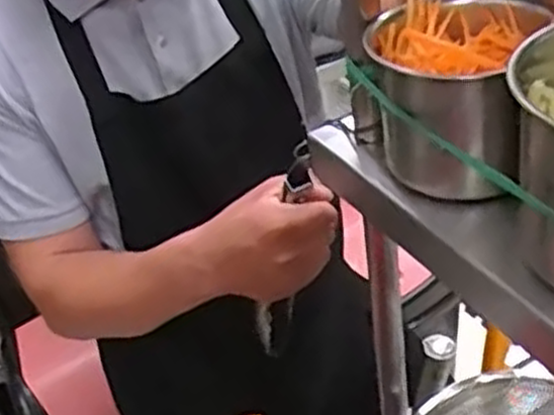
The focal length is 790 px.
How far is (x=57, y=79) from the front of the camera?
0.791m

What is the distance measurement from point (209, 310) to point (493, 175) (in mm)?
694

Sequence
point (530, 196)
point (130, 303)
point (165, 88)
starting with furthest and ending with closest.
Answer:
point (165, 88), point (130, 303), point (530, 196)

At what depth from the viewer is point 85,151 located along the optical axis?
80.2 cm

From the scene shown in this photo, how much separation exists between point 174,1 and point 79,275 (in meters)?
0.289

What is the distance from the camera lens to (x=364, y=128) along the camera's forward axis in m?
0.544

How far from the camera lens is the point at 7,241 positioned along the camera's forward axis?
829 mm

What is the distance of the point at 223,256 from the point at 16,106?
0.289 metres

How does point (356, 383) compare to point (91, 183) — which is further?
point (356, 383)

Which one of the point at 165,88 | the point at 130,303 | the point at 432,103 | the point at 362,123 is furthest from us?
the point at 165,88

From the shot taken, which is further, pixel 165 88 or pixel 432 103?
pixel 165 88

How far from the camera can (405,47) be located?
49.3 cm

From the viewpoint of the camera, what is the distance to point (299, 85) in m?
0.854

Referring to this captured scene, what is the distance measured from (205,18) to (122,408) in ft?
2.113

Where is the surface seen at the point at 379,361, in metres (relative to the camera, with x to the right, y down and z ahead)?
(0.093, 0.140, 0.712)

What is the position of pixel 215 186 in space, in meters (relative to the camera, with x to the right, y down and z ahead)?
(-0.068, -0.024, 0.892)

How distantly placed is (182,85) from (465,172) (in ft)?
1.318

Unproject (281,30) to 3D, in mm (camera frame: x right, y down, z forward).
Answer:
(5, -182, 808)

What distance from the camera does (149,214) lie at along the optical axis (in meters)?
0.880

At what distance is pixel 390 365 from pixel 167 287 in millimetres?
212

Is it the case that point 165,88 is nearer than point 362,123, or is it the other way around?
point 362,123

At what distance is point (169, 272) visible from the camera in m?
0.685

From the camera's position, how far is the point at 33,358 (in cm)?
130.9
